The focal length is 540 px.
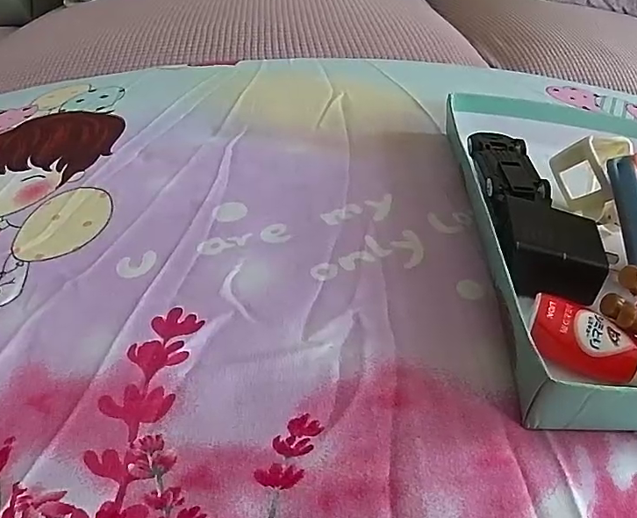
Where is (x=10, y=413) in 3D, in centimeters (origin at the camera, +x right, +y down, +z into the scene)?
(-12.7, 6.1, 19.1)

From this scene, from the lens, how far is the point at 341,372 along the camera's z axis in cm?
21.1

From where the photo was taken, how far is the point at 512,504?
0.542 ft

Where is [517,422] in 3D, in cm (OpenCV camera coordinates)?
(7.9, 5.9, 19.4)

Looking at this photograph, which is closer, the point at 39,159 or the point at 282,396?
the point at 282,396

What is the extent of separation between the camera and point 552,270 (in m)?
0.232

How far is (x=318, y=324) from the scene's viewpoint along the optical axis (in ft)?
0.763

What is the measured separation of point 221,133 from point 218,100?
57 millimetres

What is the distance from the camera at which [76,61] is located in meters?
0.562

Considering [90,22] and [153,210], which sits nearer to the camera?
[153,210]

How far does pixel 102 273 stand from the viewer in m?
0.259

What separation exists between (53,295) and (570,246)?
251 millimetres

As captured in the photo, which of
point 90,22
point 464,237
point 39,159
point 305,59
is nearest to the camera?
point 464,237

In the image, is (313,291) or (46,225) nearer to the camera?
(313,291)

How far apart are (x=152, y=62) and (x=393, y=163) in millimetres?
326

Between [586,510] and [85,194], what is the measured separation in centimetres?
31.4

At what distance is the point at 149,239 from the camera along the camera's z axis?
0.280 metres

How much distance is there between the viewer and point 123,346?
0.723ft

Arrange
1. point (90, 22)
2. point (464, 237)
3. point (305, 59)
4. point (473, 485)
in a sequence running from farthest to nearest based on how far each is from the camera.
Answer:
point (90, 22) > point (305, 59) > point (464, 237) > point (473, 485)

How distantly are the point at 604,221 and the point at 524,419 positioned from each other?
0.137 m

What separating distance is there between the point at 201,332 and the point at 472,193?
16.2 cm

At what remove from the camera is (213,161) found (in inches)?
13.29

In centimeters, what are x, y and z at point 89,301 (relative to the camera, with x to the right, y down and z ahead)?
(-11.0, 1.8, 24.3)
